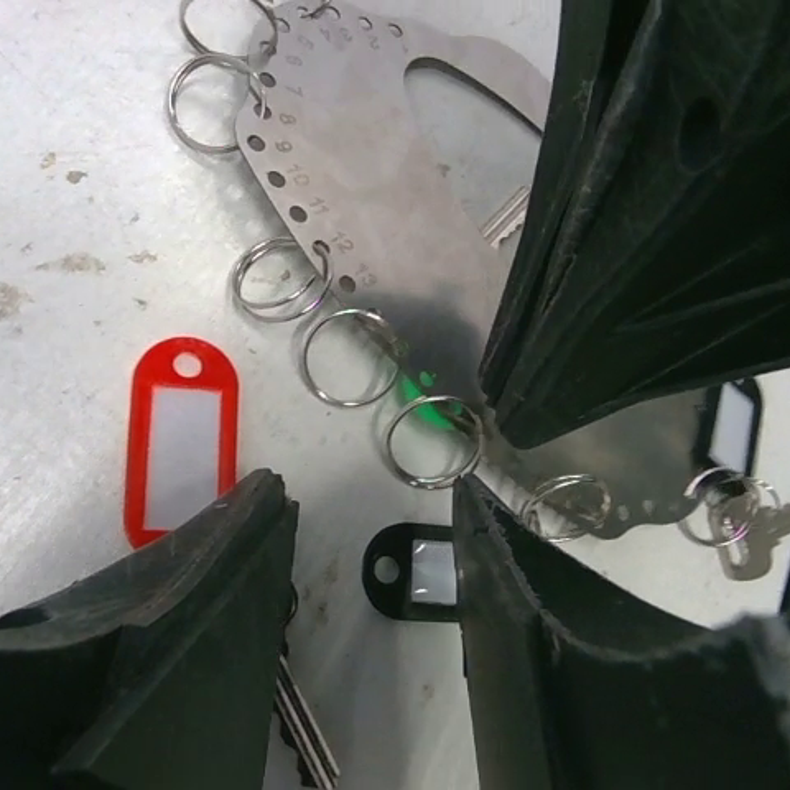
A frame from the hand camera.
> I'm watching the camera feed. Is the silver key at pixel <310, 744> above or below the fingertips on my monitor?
below
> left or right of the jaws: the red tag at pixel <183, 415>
left
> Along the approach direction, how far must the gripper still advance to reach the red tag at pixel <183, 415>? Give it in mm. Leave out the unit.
12
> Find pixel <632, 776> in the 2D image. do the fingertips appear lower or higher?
higher
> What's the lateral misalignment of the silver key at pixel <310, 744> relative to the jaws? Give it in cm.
left 1.1
